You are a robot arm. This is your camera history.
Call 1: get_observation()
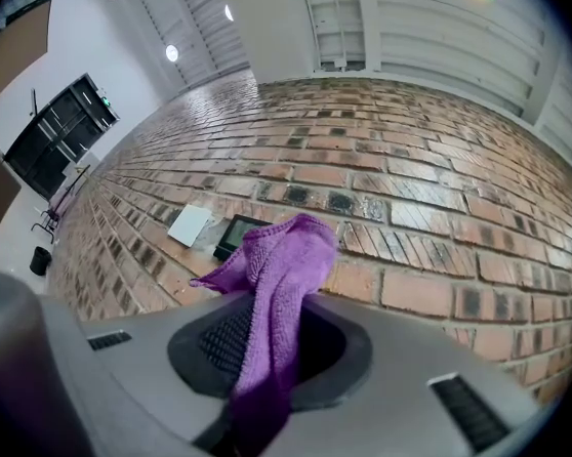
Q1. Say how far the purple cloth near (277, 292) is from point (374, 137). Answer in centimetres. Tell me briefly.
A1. Roughly 42.4cm in a straight line.

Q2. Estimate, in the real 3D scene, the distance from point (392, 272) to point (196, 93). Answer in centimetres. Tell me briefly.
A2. About 308.2cm apart.

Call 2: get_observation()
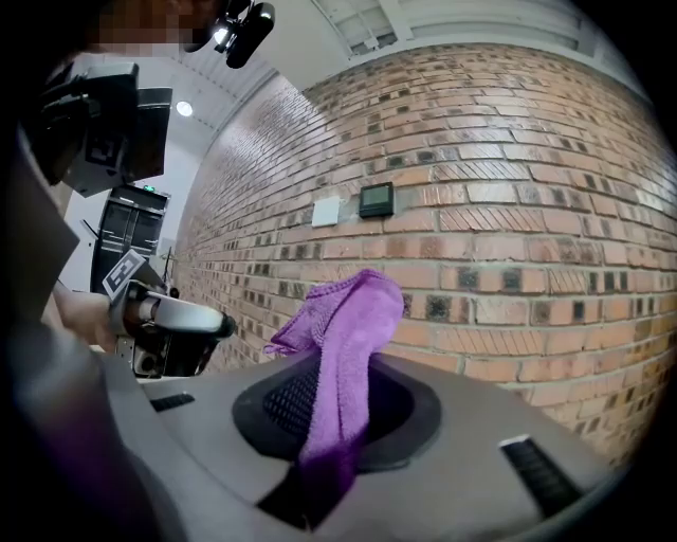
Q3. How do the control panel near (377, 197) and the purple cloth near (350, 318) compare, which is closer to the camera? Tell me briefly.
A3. Going with the purple cloth.

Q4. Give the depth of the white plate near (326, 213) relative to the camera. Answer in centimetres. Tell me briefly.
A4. About 46.3cm.

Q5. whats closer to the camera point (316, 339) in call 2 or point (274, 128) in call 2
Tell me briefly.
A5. Point (316, 339) in call 2 is nearer the lens.

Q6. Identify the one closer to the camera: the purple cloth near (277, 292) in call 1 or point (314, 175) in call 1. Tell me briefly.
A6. Closer: the purple cloth near (277, 292) in call 1

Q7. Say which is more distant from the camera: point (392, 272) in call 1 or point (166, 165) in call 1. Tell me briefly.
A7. Point (166, 165) in call 1 is more distant.

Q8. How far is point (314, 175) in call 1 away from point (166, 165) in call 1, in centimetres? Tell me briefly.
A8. Looks like 62.0cm.

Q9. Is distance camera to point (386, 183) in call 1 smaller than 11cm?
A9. No

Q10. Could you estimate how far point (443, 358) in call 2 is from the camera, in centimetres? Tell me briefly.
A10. The camera is 25.8cm from point (443, 358) in call 2.

